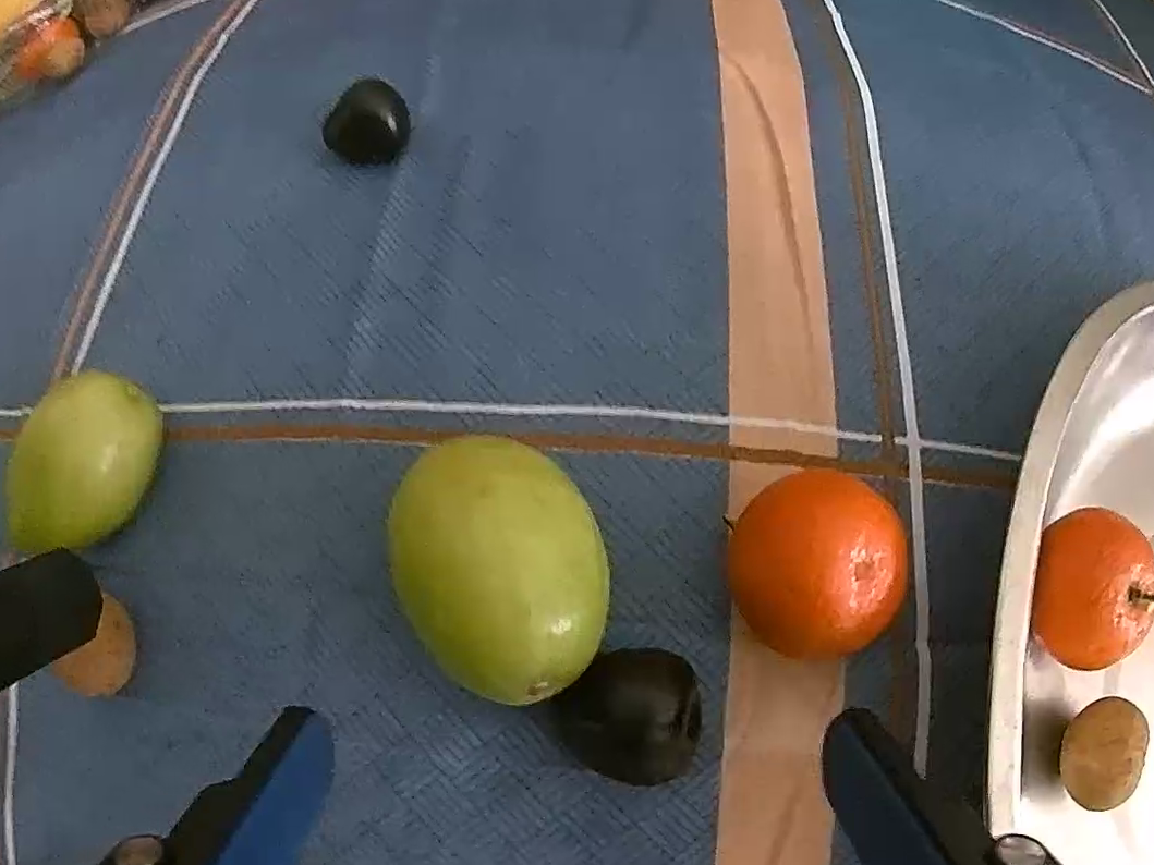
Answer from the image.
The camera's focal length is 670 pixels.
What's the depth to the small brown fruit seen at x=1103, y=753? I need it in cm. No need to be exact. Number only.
11
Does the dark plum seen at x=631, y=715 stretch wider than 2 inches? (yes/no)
No.
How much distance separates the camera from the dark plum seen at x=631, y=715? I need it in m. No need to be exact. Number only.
0.12
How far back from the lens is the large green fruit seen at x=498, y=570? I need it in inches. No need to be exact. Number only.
4
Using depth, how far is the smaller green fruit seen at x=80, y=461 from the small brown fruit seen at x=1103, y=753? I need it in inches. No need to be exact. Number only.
9
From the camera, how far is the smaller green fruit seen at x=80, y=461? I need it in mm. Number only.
124
